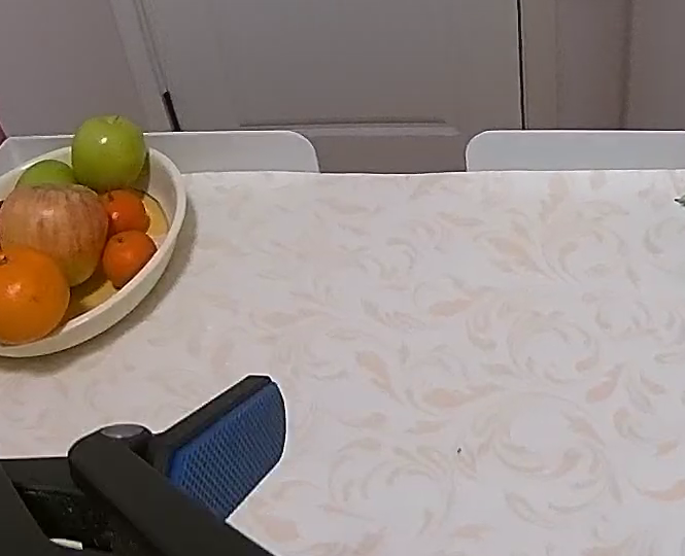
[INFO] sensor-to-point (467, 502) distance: 14 inches.
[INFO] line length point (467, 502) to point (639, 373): 5 inches.
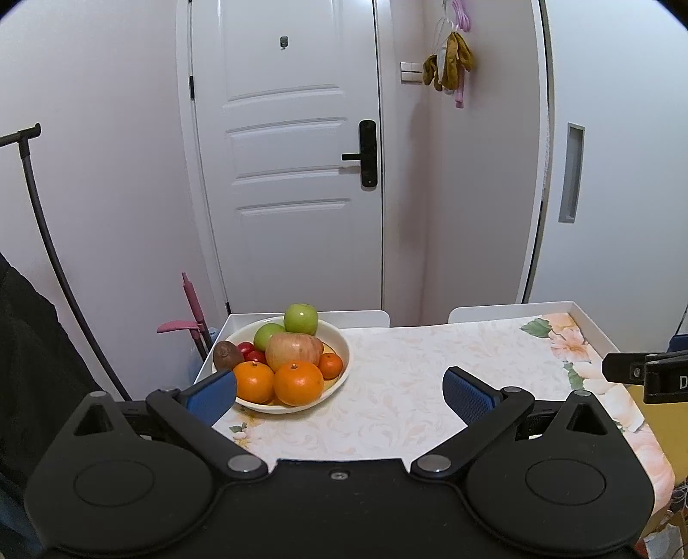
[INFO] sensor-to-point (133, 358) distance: 33 inches.
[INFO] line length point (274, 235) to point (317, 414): 43 inches.
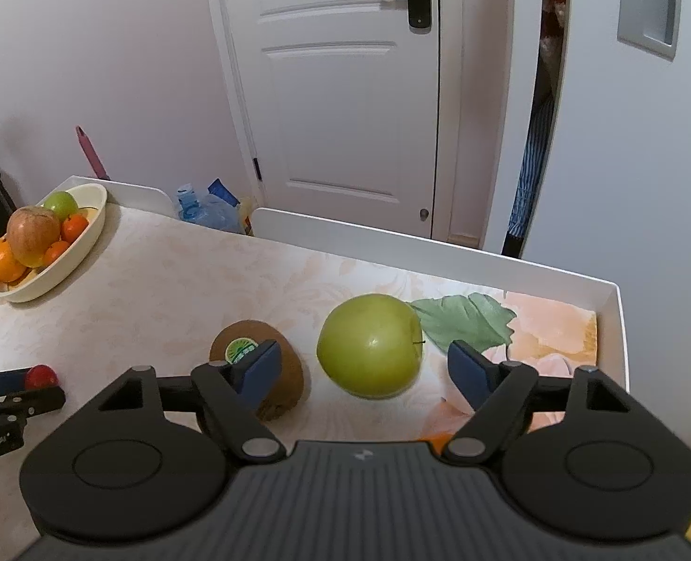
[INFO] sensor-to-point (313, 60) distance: 39 inches.
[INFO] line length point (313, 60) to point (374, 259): 41 inches.
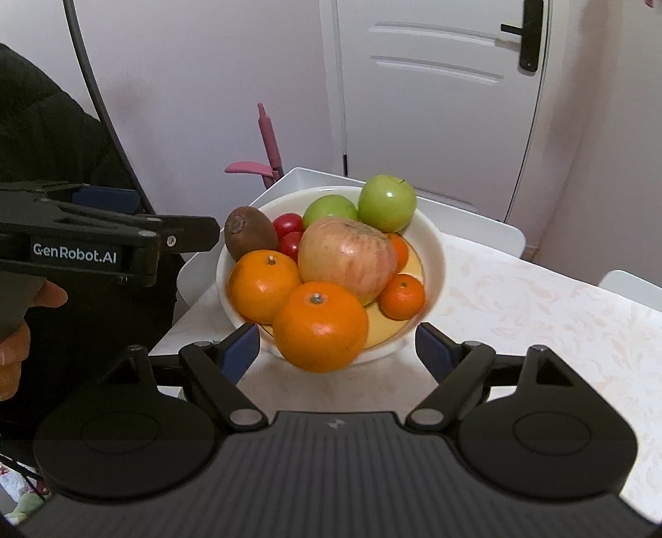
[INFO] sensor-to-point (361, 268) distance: 8 inches.
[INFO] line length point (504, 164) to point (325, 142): 30 inches.
